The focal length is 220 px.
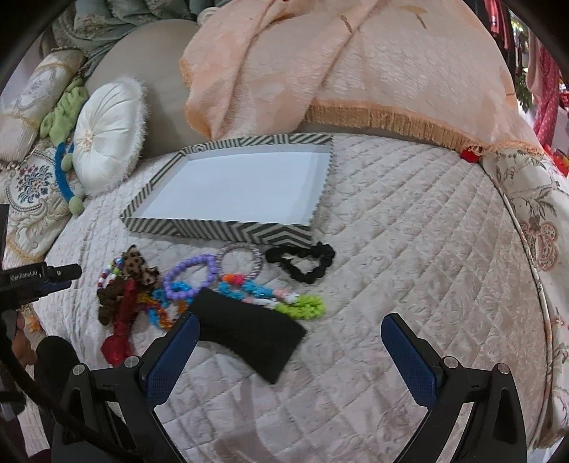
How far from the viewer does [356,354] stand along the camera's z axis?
163mm

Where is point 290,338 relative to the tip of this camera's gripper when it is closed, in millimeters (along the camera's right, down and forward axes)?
(3, 30, 31)

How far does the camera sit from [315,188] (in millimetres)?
300

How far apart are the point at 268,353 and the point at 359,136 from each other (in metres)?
0.436

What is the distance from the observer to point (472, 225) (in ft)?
0.725

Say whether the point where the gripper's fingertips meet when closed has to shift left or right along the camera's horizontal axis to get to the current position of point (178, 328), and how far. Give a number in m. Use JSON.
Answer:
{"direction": "left", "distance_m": 0.051}

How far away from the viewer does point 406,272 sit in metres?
0.202

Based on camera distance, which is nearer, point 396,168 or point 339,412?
point 339,412

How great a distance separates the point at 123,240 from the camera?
318 millimetres

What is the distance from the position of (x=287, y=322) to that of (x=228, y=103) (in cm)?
47.6

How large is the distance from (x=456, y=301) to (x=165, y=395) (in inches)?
9.62

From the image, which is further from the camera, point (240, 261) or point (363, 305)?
point (240, 261)

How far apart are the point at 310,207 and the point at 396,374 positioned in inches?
8.50

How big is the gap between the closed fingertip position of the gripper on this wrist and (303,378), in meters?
0.072

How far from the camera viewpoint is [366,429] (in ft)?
0.398

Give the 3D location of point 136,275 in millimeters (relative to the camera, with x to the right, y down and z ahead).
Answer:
(-172, 27, 210)

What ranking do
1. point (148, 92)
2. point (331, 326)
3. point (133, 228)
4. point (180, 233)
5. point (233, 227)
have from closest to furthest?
point (331, 326) → point (233, 227) → point (180, 233) → point (133, 228) → point (148, 92)

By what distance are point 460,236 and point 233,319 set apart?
277 mm

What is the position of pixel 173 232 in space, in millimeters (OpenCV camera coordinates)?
(-154, -27, 273)

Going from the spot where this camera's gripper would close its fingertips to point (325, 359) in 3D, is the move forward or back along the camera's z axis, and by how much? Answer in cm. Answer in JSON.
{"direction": "forward", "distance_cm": 3.6}

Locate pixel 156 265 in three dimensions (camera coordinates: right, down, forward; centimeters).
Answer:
(-17.7, 1.8, 26.3)

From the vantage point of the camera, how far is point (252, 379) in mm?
160

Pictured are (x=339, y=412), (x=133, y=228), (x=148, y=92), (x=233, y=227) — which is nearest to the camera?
(x=339, y=412)

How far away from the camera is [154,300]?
20.8 centimetres

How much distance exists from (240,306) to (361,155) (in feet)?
1.053

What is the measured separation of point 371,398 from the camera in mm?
137

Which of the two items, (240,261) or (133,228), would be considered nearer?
(240,261)
